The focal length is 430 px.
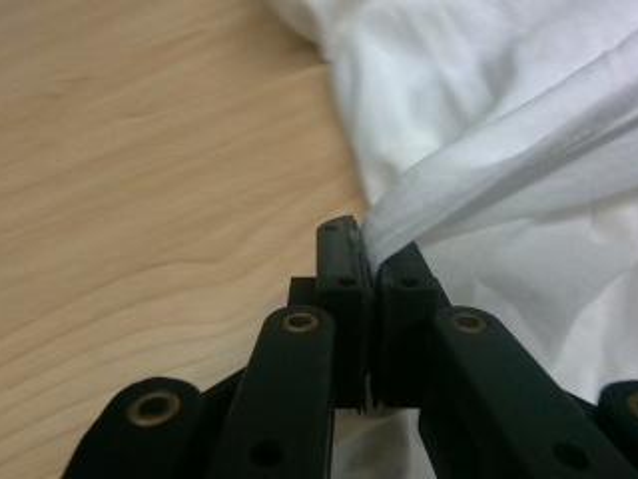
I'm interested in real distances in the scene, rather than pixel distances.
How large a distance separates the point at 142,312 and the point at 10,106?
0.18 metres

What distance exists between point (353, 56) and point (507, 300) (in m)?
0.14

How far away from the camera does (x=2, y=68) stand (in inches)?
11.02

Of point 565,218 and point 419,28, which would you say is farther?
point 419,28

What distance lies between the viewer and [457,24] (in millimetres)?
208

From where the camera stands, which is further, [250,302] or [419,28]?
[419,28]

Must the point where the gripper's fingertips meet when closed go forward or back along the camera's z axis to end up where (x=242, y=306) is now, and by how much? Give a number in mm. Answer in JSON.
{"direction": "forward", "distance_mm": 40}

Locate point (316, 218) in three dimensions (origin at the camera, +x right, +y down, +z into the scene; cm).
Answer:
(-0.1, -0.8, 16.9)

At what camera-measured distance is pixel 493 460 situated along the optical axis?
52 millimetres

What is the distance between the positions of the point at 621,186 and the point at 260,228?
0.13 m

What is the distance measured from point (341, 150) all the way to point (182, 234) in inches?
2.96

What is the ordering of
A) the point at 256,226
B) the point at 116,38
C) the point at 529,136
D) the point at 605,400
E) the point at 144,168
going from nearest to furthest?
the point at 605,400, the point at 529,136, the point at 256,226, the point at 144,168, the point at 116,38

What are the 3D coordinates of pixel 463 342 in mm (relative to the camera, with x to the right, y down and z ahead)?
(23, 16, 69)

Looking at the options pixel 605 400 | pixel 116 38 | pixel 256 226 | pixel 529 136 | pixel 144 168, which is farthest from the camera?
pixel 116 38

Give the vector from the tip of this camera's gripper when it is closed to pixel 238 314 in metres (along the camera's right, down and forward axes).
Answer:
(-0.038, 0.019, 0.039)

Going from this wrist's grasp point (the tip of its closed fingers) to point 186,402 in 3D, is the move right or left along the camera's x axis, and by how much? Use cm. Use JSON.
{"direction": "left", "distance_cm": 2.8}

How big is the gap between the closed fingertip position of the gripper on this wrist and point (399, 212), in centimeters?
2.2

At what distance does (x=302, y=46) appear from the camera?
0.758 ft

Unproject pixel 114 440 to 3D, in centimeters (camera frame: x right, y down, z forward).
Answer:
(-2.5, 2.4, 5.3)

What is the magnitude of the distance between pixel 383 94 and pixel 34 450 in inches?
7.35

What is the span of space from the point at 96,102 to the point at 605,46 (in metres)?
0.25

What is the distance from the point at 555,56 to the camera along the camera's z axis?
0.19m

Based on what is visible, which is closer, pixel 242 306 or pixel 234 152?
pixel 242 306

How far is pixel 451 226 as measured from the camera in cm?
14.8

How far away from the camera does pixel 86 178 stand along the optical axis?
20.5 centimetres

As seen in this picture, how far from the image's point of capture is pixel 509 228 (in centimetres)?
14.7

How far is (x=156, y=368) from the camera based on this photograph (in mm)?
147
